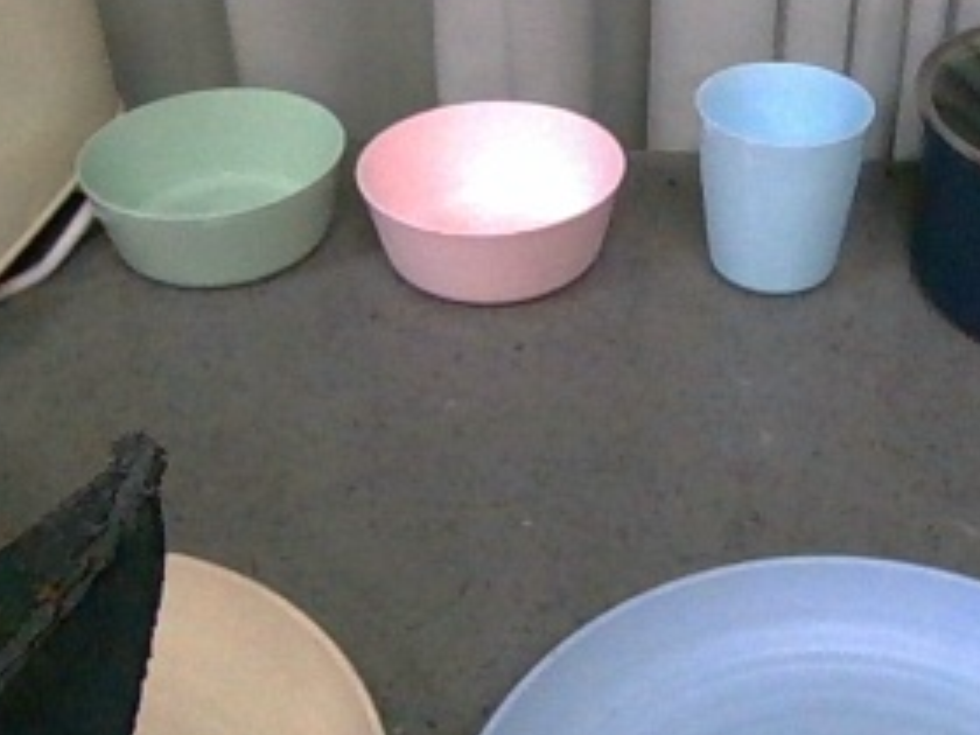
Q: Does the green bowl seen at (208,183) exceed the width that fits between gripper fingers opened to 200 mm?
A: Nope
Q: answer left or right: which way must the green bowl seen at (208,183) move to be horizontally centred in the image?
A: Right
